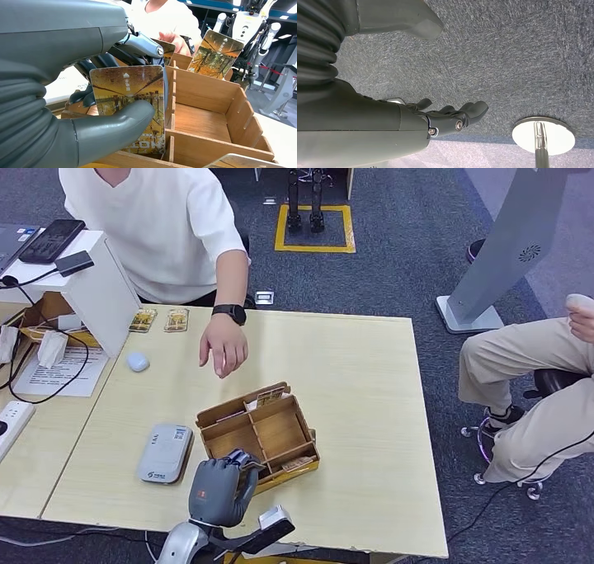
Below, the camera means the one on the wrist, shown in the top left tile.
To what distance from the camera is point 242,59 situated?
5.660ft
